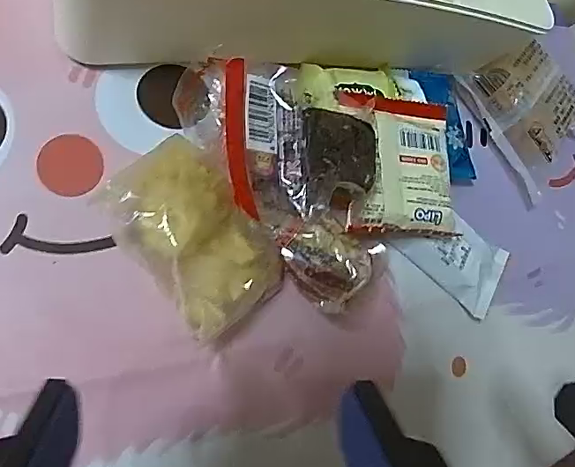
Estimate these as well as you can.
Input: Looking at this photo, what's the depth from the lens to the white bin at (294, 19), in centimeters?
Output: approximately 25.9 cm
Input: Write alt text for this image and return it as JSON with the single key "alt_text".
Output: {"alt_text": "Assorted small wrapped packets on a pink, purple and white printed surface, seen from a gripper camera"}
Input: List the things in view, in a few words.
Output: wrapped packets, printed surface, pale container, dark gripper tips
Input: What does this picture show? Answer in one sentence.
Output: Several small packaged items, some in clear wrappers and some in printed packets, lie in a pile on a colourful printed surface beside a pale container, with dark gripper tips at the bottom edge.
